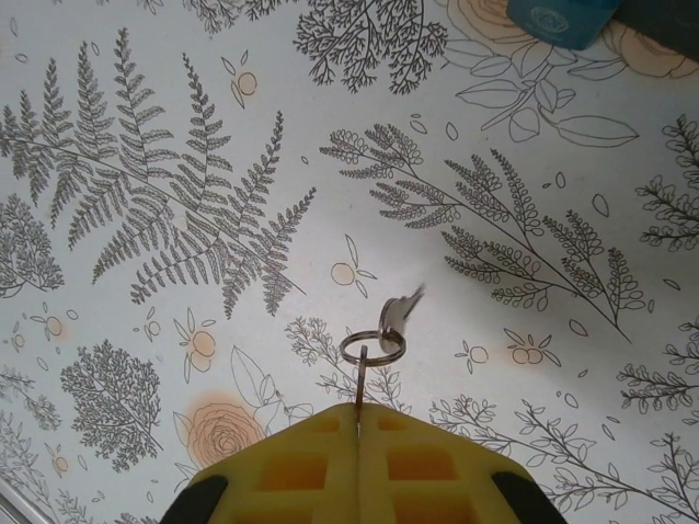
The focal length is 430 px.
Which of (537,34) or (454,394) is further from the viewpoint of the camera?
(454,394)

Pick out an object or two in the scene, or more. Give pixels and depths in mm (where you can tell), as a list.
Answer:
- box (558, 15): 106 mm
- fern-printed desk (164, 218): 167 mm
- key (359, 389)
- ring (371, 350)

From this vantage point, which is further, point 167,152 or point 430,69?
point 167,152

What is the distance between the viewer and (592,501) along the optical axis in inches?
5.31

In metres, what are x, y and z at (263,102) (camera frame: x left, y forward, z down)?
(0.030, 0.147, -0.055)

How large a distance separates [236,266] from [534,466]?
12.4 cm

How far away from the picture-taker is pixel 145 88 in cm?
16.0

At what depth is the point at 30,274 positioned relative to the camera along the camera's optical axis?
19.5 centimetres

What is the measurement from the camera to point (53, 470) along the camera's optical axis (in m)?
0.212

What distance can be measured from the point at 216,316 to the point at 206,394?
0.034 meters

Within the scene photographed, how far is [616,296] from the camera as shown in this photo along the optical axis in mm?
123

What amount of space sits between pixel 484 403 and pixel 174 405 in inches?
4.97

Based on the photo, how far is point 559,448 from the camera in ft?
0.444

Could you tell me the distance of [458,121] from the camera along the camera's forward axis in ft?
0.422

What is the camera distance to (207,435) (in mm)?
178

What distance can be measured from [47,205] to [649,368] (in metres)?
0.234

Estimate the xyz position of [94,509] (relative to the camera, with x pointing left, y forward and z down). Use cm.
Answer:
(12.4, 20.7, 12.1)

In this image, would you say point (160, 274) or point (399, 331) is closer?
point (399, 331)
